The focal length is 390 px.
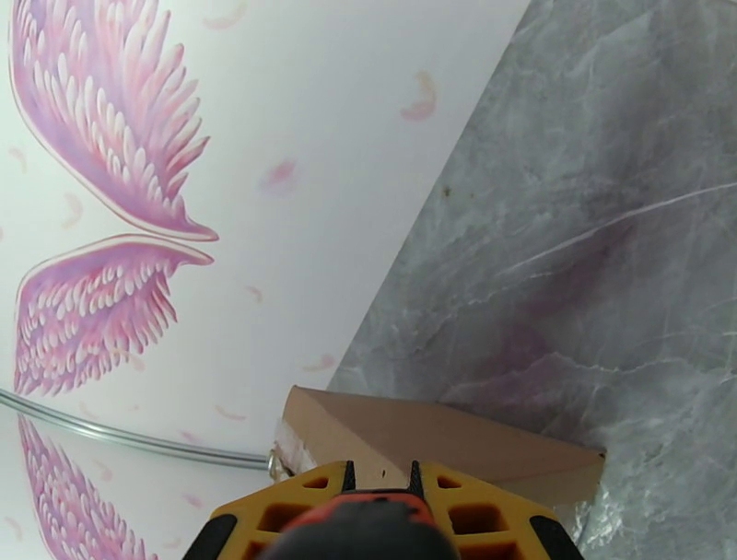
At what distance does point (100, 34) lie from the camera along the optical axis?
296 mm

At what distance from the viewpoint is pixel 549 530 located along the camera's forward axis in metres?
0.054

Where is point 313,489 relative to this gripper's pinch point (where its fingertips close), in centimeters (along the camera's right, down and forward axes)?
(-1.6, -0.5, -1.8)

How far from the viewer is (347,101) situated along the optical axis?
17.26 inches

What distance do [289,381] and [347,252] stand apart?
31.1 cm

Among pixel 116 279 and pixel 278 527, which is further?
pixel 116 279

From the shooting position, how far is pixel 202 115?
40.9 cm

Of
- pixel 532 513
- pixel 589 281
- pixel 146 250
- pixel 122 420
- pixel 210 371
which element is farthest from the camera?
pixel 122 420

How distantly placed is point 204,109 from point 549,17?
434mm

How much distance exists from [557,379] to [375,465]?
0.554 feet

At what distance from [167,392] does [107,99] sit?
584 mm

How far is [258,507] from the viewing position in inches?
2.51

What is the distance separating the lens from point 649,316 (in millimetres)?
211

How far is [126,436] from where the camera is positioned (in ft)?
2.444

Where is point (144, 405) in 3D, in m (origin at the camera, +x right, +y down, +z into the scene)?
(-0.526, 0.276, 0.709)

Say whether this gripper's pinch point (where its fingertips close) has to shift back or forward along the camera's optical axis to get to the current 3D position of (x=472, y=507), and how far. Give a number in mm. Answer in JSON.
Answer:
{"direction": "back", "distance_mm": 23}

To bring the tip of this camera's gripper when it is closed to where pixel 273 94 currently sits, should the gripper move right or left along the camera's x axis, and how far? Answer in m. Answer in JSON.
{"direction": "left", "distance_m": 0.131}

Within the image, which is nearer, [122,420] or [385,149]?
[385,149]

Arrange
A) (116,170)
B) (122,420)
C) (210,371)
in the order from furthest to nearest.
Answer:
1. (122,420)
2. (210,371)
3. (116,170)

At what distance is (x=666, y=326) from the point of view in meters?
0.197

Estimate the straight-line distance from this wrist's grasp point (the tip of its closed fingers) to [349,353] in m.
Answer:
0.602

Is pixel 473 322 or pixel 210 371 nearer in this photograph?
pixel 473 322

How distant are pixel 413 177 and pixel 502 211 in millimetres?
171

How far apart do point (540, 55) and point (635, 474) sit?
1.373ft

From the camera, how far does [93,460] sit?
663 millimetres

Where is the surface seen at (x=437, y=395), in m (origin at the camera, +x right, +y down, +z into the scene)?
(0.064, 0.128, 0.421)

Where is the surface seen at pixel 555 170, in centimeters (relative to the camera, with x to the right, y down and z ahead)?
(16.1, -10.2, 32.2)
